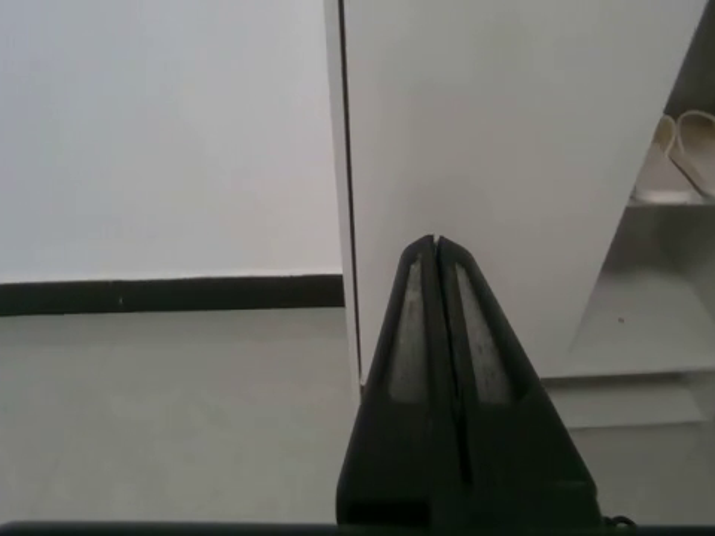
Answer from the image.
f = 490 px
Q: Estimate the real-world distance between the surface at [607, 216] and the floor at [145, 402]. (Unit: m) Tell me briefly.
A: They're about 0.637 m apart.
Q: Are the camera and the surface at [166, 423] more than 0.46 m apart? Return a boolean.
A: True
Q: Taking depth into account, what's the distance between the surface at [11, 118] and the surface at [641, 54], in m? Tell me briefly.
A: Best guess: 0.670 m.
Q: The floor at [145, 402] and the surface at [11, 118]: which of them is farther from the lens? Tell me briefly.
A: It's the floor at [145, 402].
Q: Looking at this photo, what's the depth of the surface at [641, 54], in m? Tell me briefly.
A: About 0.306 m.
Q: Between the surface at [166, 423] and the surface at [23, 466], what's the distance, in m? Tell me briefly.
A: The distance is about 0.174 m.
